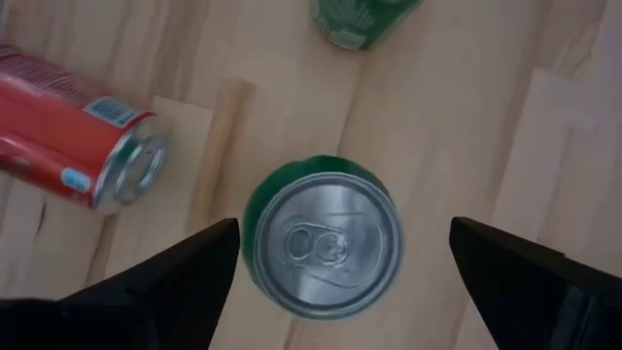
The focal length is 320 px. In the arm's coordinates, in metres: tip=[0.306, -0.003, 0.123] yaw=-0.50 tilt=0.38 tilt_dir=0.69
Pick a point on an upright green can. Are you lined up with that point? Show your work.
Upright green can: pixel (326, 242)
Where the gripper would land: (340, 232)
Offset right in the image ≈ -0.005 m
Offset up in the image ≈ -0.003 m
Image right, in the arm's axes = (cos(yaw), sin(yaw)) = (cos(-0.50), sin(-0.50)) = (0.878, -0.479)
Image up, in the arm's axes = (-sin(yaw), cos(yaw)) = (0.479, 0.878)
Move = offset right × image right + offset up × image up = -0.005 × (0.878, -0.479) + (-0.003) × (0.479, 0.878) = (-0.006, 0.000) m
Goal = tip + move = (0.306, -0.003) + (-0.006, 0.000) = (0.300, -0.003) m
Length of the move = √((-0.006)² + 0.000²) = 0.006 m
Lined up (within 0.02 m)? 0.006 < 0.02, so yes
